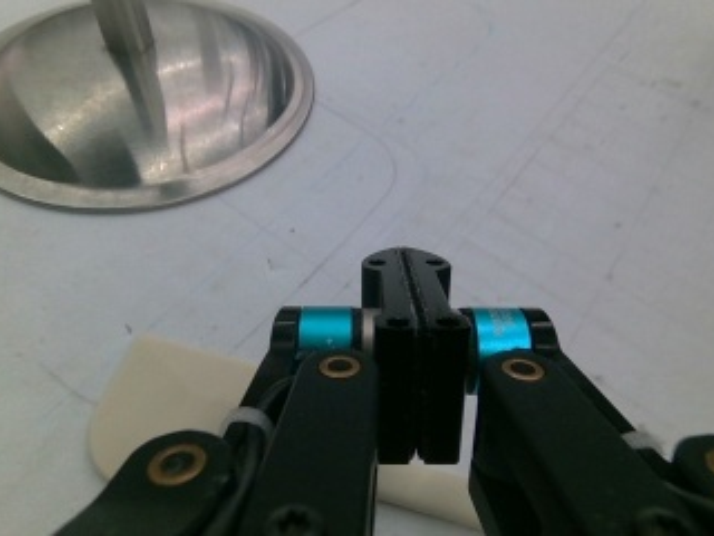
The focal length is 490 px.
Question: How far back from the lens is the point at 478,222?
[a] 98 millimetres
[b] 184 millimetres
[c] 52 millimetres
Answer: b

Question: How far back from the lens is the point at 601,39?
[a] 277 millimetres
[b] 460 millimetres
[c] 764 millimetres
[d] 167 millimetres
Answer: a

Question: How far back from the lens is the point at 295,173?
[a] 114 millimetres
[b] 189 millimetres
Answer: b

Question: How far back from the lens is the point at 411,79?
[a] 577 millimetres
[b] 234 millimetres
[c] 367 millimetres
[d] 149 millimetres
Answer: b

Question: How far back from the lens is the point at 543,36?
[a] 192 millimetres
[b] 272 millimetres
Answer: b

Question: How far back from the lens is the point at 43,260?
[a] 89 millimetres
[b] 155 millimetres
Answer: b

